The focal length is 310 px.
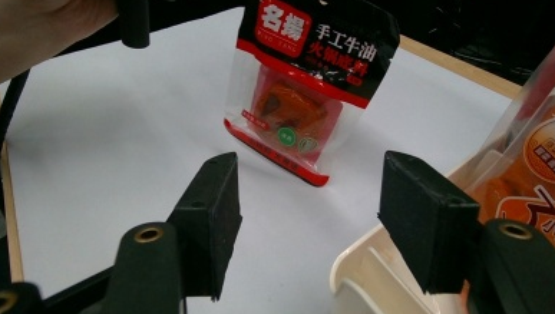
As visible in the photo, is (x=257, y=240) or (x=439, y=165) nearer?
(x=257, y=240)

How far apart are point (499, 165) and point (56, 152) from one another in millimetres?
394

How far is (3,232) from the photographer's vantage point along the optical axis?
105.5 cm

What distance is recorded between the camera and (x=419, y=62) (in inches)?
16.94

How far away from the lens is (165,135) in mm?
341

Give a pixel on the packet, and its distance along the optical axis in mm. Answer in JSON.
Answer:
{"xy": [303, 82], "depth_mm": 239}

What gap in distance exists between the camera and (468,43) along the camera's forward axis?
1.84 m

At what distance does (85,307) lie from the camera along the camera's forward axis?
0.209 feet

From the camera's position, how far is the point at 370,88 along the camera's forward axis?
0.22 m

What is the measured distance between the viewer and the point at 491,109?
354mm

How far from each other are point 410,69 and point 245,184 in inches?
11.28

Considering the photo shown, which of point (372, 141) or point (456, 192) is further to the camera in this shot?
point (372, 141)

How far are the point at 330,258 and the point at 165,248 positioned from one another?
7.67 inches

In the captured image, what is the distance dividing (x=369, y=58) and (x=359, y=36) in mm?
16

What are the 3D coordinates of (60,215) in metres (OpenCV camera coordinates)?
(-0.189, 0.051, 0.273)

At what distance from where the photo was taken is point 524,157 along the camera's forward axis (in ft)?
0.56

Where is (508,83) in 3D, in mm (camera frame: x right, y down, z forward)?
(314, -99, 413)

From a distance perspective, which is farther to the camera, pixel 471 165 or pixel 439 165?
pixel 439 165
